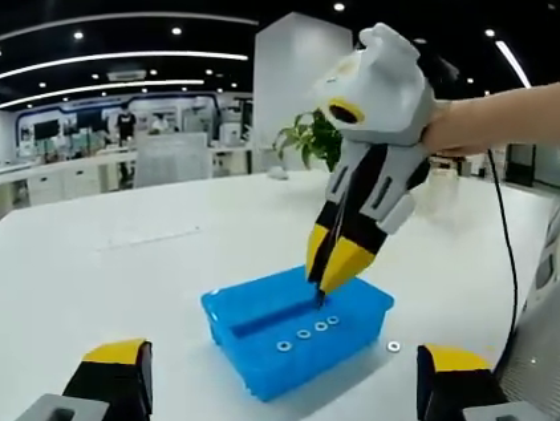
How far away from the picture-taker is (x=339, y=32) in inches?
116.75

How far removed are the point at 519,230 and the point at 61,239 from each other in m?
1.207

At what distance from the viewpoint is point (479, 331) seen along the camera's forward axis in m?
0.261

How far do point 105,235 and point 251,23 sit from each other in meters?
3.896

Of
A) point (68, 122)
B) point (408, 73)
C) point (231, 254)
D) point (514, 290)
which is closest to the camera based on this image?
point (408, 73)

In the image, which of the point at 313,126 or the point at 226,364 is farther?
the point at 313,126

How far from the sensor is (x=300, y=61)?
288.1 cm

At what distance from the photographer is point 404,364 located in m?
0.236

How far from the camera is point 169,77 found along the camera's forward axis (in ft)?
14.677

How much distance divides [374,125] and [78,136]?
217.05 inches

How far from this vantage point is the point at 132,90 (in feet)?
14.212

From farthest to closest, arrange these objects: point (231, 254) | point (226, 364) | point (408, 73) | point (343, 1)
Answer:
point (343, 1) > point (231, 254) > point (226, 364) > point (408, 73)

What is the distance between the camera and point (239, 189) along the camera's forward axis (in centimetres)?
99.4

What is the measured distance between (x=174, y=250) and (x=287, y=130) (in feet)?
1.748

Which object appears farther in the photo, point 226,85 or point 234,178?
point 226,85

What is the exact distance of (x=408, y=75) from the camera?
0.157 m

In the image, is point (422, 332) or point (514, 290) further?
point (514, 290)

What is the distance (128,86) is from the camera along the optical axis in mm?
4272

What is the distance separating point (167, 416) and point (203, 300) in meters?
0.125

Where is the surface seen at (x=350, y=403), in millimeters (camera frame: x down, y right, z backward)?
(170, 61, -198)

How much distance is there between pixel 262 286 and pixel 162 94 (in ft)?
17.193

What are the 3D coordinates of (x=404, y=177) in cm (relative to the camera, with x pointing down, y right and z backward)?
(-2.4, 8.8, -18.5)

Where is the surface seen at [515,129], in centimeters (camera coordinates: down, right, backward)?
(-6.8, 19.6, -16.4)
